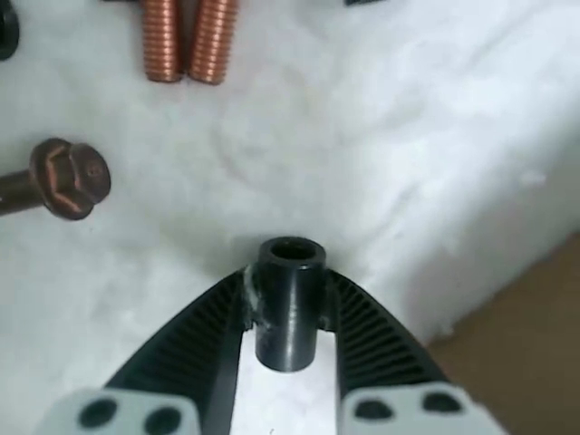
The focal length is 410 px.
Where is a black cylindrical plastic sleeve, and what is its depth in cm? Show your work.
Position in the image: (290, 313)
Opposite edges: (290, 237), (290, 372)
Apparent span = 372 - 237 = 135 px
True span ~ 4.1 cm
Depth = focal length * true span / apparent span = 410 * 4.1 / 135 = 12.5 cm
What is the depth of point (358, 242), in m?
0.13
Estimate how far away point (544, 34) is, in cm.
10.5
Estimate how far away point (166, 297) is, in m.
0.14
